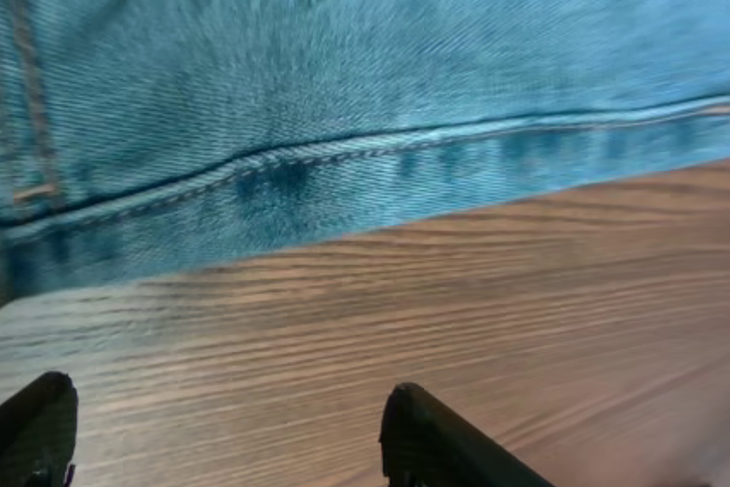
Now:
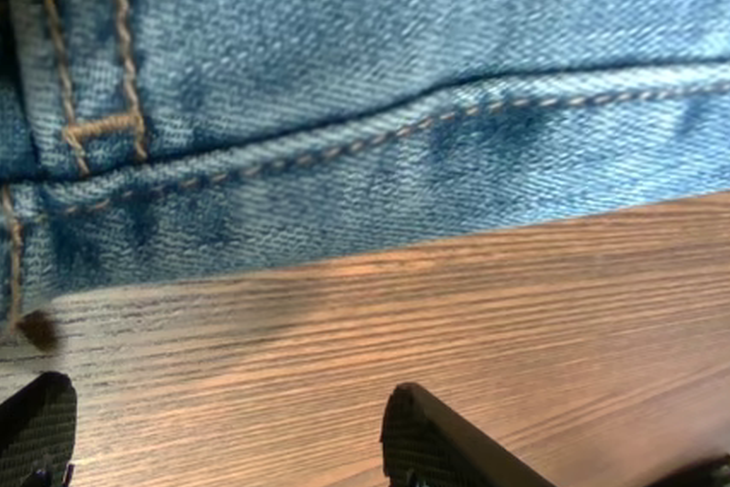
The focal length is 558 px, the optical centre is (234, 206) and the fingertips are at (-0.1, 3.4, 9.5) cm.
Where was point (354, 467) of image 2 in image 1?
out of view
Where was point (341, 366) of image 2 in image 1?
[264, 383]
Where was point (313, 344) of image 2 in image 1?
[233, 362]
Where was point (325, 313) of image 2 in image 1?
[238, 334]
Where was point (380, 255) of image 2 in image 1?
[273, 283]
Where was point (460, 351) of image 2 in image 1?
[374, 369]
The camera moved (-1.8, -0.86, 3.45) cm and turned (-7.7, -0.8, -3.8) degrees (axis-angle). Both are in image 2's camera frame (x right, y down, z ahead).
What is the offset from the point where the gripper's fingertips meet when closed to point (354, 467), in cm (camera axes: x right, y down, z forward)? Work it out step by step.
In image 1: out of view, so can't triangulate
Estimated depth ≈ 18.6 cm
Right of the camera = (x - centre x) · depth / focal length = (354 - 234) · 18.6 / 558 = 4.0 cm
Down from the camera = (y - centre y) · depth / focal length = (467 - 206) · 18.6 / 558 = 8.7 cm
Offset = (right, down, depth) - fingertips = (4.0, 8.7, 18.6) - (-0.1, 3.4, 9.5) = (4.1, 5.3, 9.1) cm
Between the fingers? no
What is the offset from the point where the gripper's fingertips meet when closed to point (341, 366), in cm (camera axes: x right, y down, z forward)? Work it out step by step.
In image 1: (264, 383)
Lens distortion: small
Corrected for the turn = (264, 383) rotated by (7.7, 0.8, 3.8) degrees = (262, 305)
Disparity in x = 262 - 341 = -79 px
Pixels from centre = 262 - 234 = 28 px
Depth = (focal length · move right - pixels from centre · move ahead) / disparity = (558 · (-1.8) - 28 · 3.45) / (-79) = (-1004.4 - 96.6) / (-79) = -1101 / (-79) = 13.9 cm
Right of the camera = (x - centre x) · depth / focal length = (341 - 234) · 13.9 / 558 = 2.7 cm
Down from the camera = (y - centre y) · depth / focal length = (366 - 206) · 13.9 / 558 = 4.0 cm
Offset = (right, down, depth) - fingertips = (2.7, 4.0, 13.9) - (-0.1, 3.4, 9.5) = (2.8, 0.6, 4.4) cm
Between the fingers? no
